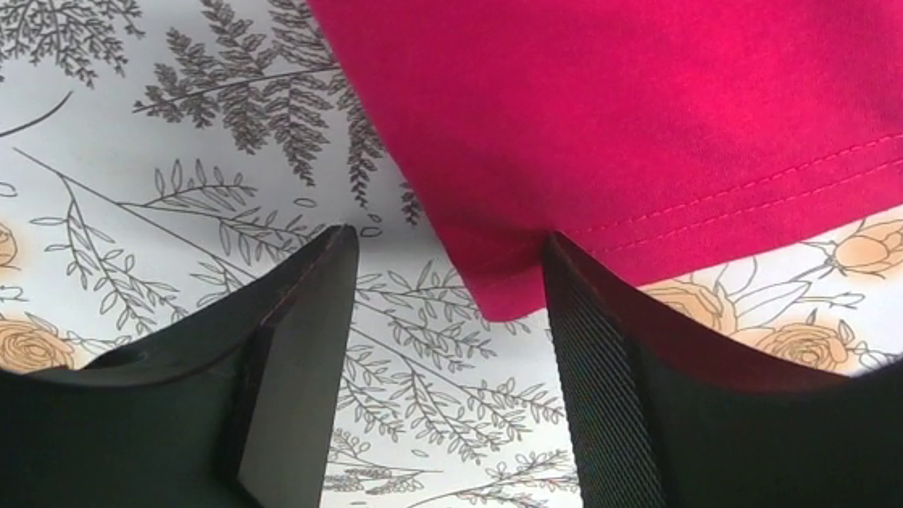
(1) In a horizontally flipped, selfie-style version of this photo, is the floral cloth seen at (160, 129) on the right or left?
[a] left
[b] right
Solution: [b] right
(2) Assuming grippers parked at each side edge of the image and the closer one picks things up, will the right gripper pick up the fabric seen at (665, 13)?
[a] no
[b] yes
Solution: [b] yes
